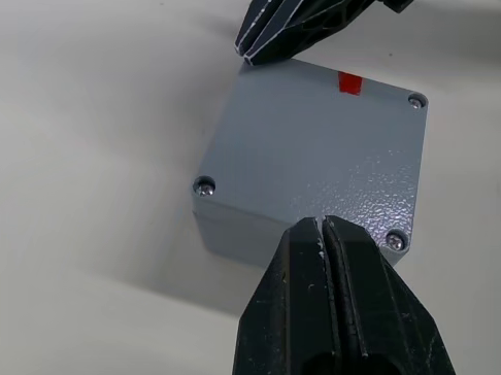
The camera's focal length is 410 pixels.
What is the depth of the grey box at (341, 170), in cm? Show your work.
Real size ≈ 7.2 cm
Edges: (206, 154), (418, 180)
Apparent size = √((418 - 206)² + (180 - 154)²) = 214 px
Distance from the camera = focal length × real size / apparent size = 410 × 7.2 / 214 = 13.8 cm
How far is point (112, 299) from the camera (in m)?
0.172
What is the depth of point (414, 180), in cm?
13.8
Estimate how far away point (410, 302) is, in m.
0.067
